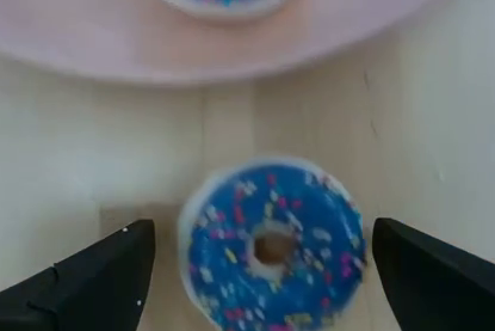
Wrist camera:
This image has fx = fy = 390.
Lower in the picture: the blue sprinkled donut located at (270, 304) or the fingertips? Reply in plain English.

The blue sprinkled donut located at (270, 304) is lower in the picture.

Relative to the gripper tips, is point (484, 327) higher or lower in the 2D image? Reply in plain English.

In the 2D image, point (484, 327) appears lower than the gripper tips.

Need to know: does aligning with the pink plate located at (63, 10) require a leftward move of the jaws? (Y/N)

Y

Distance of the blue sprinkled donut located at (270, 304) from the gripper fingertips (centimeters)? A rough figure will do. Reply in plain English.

The separation between the fingertips and the blue sprinkled donut located at (270, 304) measures 2 centimeters.

